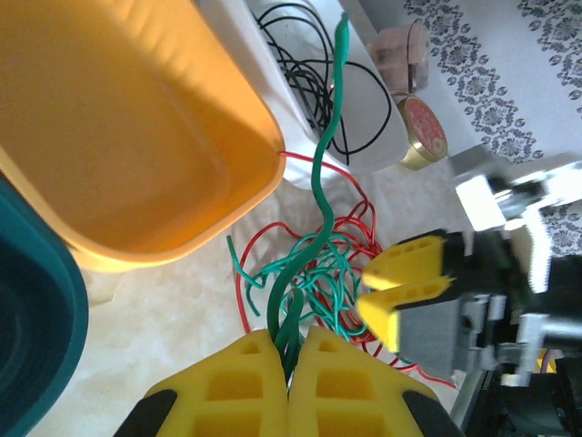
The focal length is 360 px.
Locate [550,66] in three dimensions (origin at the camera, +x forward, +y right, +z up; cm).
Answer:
(53.0, 39.8, 23.3)

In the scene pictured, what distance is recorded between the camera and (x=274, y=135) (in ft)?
0.82

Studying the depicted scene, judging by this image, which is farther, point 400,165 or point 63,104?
point 400,165

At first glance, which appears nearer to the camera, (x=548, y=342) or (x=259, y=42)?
(x=548, y=342)

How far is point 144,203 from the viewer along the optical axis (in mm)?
240

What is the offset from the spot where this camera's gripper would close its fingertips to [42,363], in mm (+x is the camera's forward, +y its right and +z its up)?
(53, -102, -25)

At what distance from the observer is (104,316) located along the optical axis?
8.06 inches

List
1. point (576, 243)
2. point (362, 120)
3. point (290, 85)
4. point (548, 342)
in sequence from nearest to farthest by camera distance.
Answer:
1. point (548, 342)
2. point (290, 85)
3. point (362, 120)
4. point (576, 243)

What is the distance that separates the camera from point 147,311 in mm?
221

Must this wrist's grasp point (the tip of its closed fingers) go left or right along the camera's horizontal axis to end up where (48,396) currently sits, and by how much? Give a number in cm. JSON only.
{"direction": "left", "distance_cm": 8.5}

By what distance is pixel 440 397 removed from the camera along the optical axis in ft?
1.20

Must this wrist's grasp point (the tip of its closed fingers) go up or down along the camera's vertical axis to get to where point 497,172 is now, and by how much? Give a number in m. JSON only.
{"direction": "up", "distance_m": 0.059}

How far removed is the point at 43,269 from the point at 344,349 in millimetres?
139

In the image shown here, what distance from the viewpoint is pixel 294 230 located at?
322 mm

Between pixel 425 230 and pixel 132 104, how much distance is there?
37.3 centimetres

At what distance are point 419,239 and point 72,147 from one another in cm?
24.6

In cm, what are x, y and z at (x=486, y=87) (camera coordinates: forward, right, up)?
(59.1, 33.6, 22.3)

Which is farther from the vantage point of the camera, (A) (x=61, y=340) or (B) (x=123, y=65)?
(B) (x=123, y=65)

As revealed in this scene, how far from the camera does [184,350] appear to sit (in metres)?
0.23

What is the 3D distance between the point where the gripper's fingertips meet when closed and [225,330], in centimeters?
16.5

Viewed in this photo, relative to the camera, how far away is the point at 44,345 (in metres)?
0.16

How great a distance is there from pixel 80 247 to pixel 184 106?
16.9 centimetres

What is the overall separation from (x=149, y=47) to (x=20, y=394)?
9.62 inches

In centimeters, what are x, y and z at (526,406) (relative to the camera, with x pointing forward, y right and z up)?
(37.9, 25.9, -19.8)

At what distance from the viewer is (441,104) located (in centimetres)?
64.2

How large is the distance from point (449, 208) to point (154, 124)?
1.439ft

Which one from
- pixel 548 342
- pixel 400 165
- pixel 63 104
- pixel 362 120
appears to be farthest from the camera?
pixel 400 165
